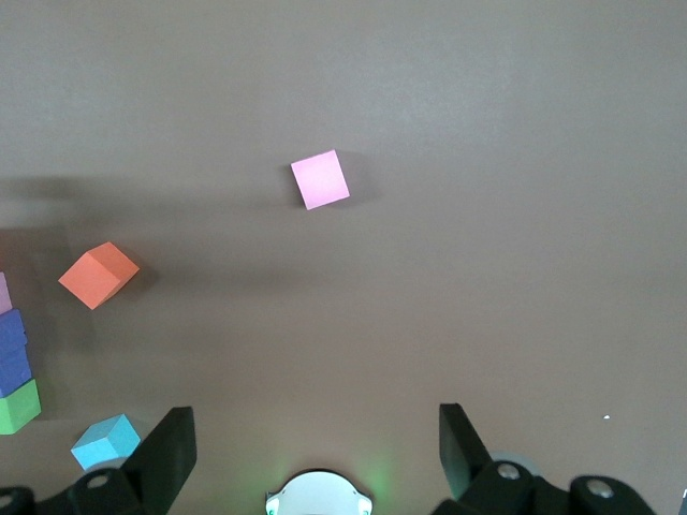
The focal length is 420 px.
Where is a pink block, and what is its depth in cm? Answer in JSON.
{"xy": [318, 174], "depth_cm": 53.4}
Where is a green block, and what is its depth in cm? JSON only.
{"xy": [19, 407], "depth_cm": 64.4}
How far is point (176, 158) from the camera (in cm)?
58.5
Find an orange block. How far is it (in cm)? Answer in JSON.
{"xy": [99, 274], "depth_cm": 56.7}
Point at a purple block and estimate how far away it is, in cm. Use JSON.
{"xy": [15, 370], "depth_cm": 63.6}
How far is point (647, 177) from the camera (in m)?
0.60
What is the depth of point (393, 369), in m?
0.68
